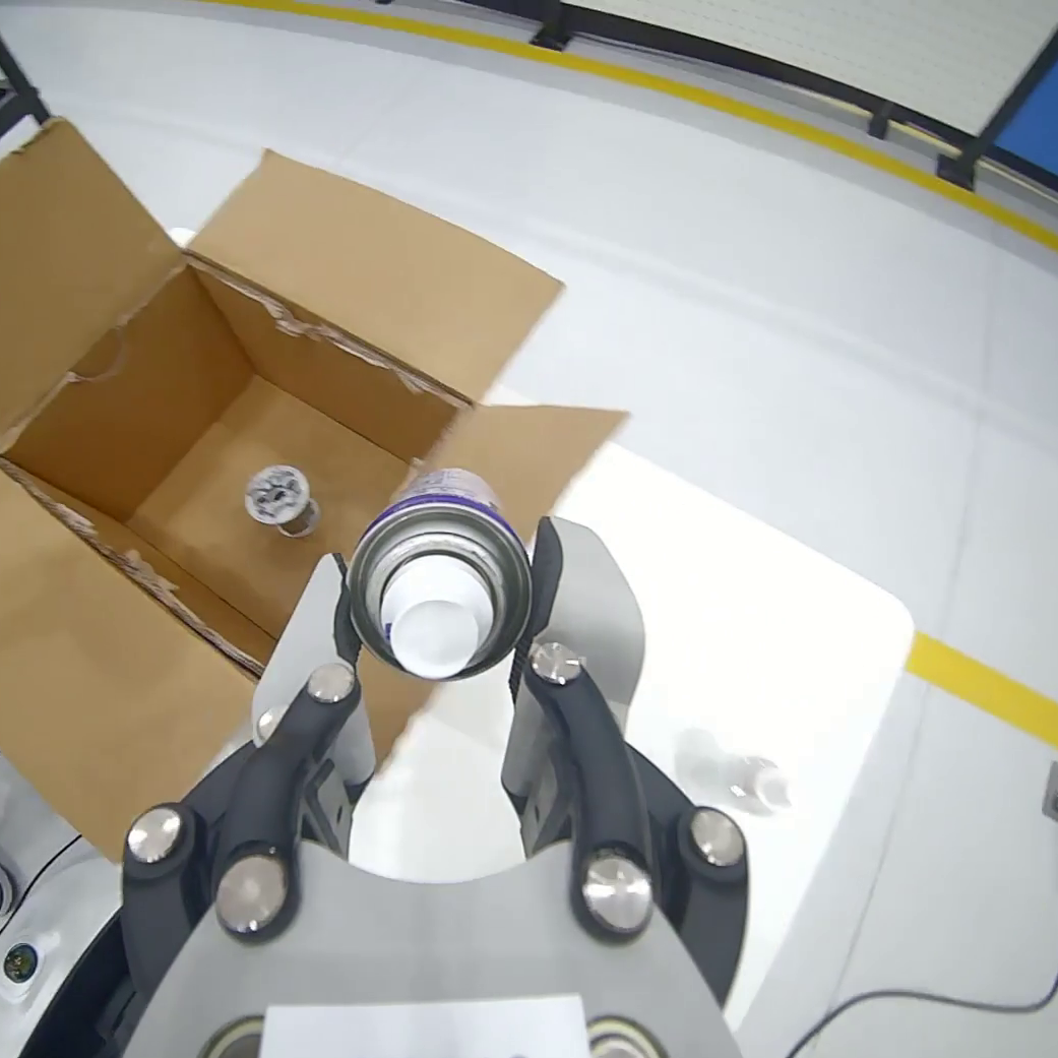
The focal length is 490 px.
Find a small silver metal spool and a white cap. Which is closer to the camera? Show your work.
Small silver metal spool: pixel (275, 497), depth ~ 44.2 cm
White cap: pixel (438, 616), depth ~ 8.7 cm
Comparison: 8.7 < 44.2
Closer to the camera: white cap
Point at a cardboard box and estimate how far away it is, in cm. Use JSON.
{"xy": [90, 586], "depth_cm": 31.3}
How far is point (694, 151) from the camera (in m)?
1.561
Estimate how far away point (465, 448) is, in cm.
32.3
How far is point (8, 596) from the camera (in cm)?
31.0
